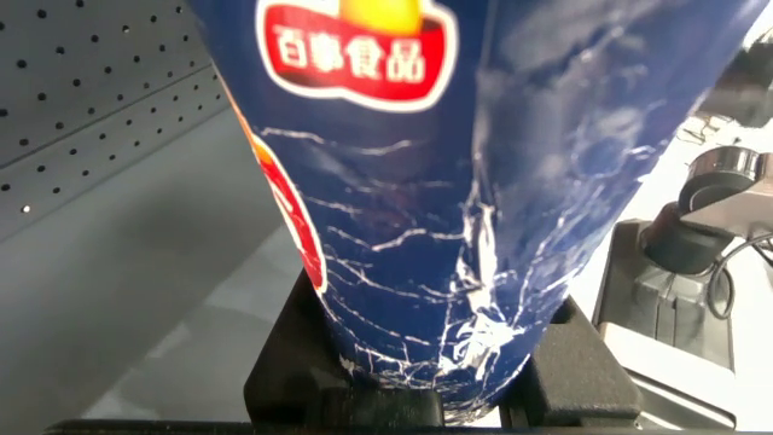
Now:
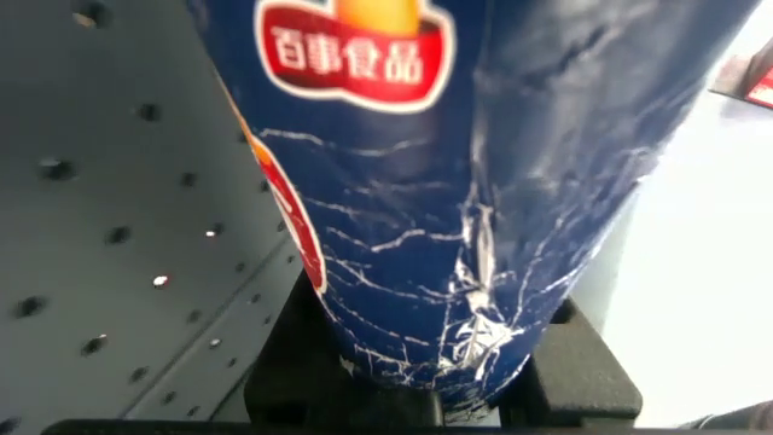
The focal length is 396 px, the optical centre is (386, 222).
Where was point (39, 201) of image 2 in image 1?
[33, 23]
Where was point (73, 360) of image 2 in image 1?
[33, 100]
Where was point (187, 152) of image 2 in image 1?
[96, 27]
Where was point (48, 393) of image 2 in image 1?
[21, 110]
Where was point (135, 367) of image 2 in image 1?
[59, 123]
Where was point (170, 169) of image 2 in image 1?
[87, 32]
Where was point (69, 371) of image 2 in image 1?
[31, 105]
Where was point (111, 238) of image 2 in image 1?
[57, 51]
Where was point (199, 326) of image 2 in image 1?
[94, 122]
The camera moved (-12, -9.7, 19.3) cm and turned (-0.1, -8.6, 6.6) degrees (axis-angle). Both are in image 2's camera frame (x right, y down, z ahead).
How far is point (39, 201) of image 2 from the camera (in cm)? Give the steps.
Match in image 1: (33, 23)
Lens distortion: small
Without the rotation = (33, 23) rotated by (0.1, 8.6, -6.6) degrees = (110, 79)
Disparity in y = 79 - 201 = -122 px
Pixels from centre = 79 - 222 = -143 px
Depth = (focal length * move down - pixels from centre * move ahead) / disparity = (396 * (-9.7) - (-143) * 19.3) / (-122) = (-3841.2 - (-2759.9)) / (-122) = -1081.3 / (-122) = 8.9 cm
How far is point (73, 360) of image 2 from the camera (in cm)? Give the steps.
Match in image 1: (33, 100)
Lens distortion: small
Without the rotation = (33, 100) rotated by (0.1, 8.6, -6.6) degrees = (118, 146)
Disparity in y = 146 - 360 = -214 px
Pixels from centre = 146 - 222 = -76 px
Depth = (focal length * move down - pixels from centre * move ahead) / disparity = (396 * (-9.7) - (-76) * 19.3) / (-214) = (-3841.2 - (-1466.8)) / (-214) = -2374.4 / (-214) = 11.1 cm
